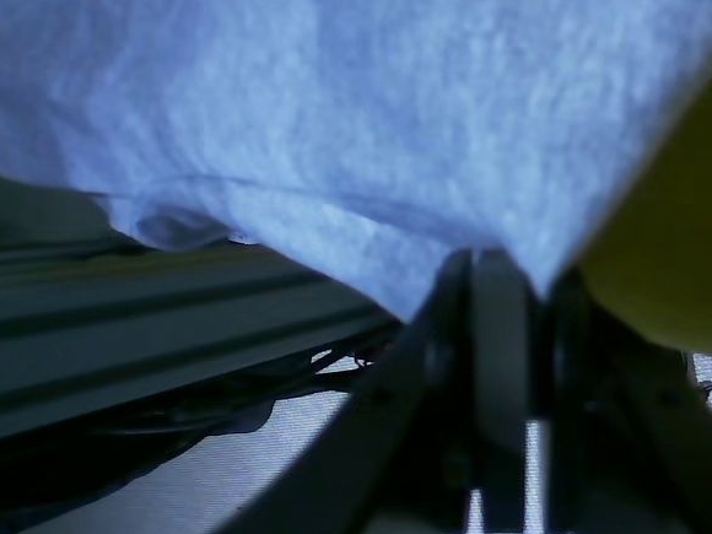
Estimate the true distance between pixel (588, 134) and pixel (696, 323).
Somewhere around 7 cm.

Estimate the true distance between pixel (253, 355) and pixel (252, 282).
Somewhere around 4 cm.

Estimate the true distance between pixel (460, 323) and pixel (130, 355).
Somewhere around 29 cm.

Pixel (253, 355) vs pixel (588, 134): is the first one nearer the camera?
no

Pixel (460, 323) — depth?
Pixel (460, 323) sits about 10 cm away.

